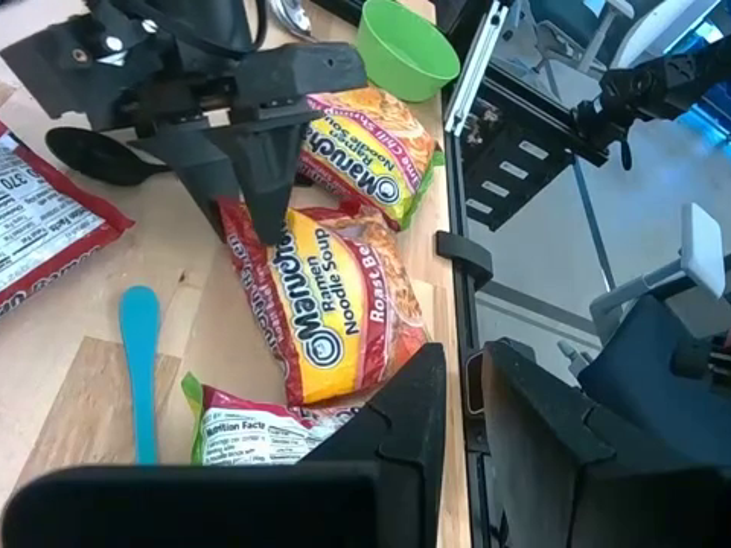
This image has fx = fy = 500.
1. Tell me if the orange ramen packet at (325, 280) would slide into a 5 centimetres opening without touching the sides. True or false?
false
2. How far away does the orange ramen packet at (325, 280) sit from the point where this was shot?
about 29.1 centimetres
